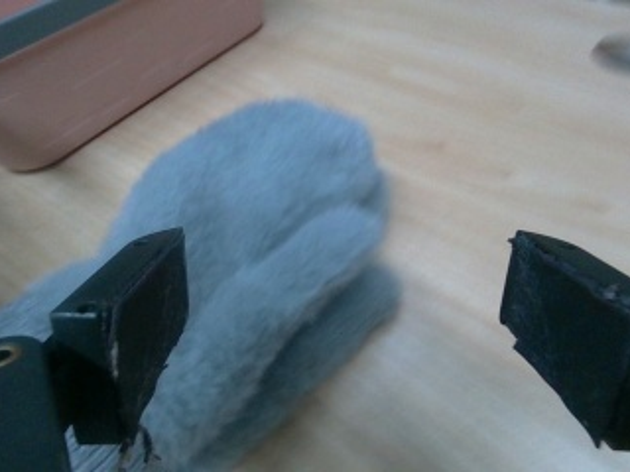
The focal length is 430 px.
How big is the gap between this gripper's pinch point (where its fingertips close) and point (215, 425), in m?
0.083

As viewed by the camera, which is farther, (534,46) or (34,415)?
(534,46)

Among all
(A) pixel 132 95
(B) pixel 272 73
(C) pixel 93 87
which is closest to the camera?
(C) pixel 93 87

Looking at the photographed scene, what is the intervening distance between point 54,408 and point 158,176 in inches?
5.78

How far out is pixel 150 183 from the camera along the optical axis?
0.184 metres

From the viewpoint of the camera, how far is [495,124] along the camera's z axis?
279 mm

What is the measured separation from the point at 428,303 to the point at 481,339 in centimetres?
2.7

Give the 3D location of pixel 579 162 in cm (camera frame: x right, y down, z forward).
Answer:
(15.5, -4.3, 25.4)

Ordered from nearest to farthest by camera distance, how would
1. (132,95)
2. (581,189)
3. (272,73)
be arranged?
(581,189) → (132,95) → (272,73)

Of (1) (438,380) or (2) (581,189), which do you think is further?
(2) (581,189)

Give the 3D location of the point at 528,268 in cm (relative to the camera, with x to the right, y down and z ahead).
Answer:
(4.4, 0.7, 8.9)

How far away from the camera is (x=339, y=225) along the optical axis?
0.168 m

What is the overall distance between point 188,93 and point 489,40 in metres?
0.242

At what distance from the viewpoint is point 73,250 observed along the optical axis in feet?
0.760

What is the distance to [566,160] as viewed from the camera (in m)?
0.255

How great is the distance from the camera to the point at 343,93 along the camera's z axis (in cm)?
31.0

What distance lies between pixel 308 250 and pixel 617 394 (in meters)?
0.110

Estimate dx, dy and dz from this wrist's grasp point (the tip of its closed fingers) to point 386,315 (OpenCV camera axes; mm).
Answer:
(27, 30, 84)

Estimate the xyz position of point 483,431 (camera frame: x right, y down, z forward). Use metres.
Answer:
(0.065, 0.076, 0.166)

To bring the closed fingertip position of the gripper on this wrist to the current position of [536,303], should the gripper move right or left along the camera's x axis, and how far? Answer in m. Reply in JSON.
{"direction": "right", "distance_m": 0.039}

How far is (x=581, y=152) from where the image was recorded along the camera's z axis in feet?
0.847

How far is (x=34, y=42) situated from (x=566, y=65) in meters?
0.348

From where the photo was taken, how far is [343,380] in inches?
7.12

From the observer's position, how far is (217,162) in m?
0.190

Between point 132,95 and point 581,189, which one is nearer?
point 581,189

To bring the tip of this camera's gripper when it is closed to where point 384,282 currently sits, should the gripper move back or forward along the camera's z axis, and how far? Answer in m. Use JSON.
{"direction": "forward", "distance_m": 0.084}

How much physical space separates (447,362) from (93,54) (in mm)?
265
